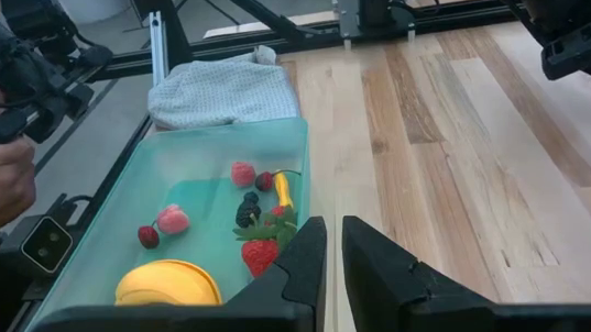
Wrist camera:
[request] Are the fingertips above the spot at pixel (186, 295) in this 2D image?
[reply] Yes.
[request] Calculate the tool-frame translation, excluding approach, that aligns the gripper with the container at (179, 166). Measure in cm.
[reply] Move the gripper 15.2 centimeters to the left and 9.1 centimeters down.
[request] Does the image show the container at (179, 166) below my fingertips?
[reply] No.
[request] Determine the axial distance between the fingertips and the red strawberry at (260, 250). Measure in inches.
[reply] 4.8 inches more.
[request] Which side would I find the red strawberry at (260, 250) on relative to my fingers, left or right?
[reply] Should be left.
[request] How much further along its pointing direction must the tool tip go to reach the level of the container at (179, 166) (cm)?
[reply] 29.9 centimeters or so.
